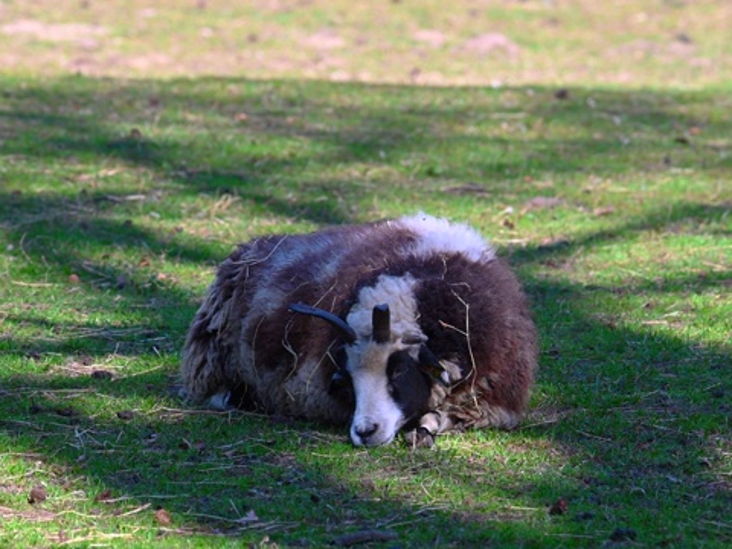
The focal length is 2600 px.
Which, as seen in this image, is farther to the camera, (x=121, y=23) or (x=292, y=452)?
(x=121, y=23)

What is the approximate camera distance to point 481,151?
26.6 meters

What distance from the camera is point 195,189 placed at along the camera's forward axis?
23747mm

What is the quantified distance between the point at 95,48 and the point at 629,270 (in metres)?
20.5

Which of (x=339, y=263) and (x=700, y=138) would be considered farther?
(x=700, y=138)

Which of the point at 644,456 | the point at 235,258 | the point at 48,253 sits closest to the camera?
the point at 644,456

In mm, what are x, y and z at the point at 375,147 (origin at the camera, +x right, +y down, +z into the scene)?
(102, -1305, 26613)

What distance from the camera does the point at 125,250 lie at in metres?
20.6

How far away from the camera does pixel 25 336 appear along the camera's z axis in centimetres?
1644

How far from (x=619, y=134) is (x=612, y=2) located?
18413mm

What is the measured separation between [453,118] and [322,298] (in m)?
15.4

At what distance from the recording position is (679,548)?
1008 cm

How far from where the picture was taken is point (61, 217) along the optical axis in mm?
22015

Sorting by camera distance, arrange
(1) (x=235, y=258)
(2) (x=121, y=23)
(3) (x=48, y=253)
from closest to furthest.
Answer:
(1) (x=235, y=258)
(3) (x=48, y=253)
(2) (x=121, y=23)

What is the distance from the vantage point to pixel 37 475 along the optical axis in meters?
11.8

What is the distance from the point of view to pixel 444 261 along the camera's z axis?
13.5 metres

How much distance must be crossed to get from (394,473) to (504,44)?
29.2 metres

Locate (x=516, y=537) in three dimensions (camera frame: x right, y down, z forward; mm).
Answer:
(595, 1042, 10290)

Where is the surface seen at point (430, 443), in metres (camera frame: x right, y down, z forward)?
(0.31, 0.82, 12.61)

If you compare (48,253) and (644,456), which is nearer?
(644,456)

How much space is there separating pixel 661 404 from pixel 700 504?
2.82 m

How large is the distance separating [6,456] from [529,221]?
36.0 feet

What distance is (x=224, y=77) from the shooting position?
110 feet
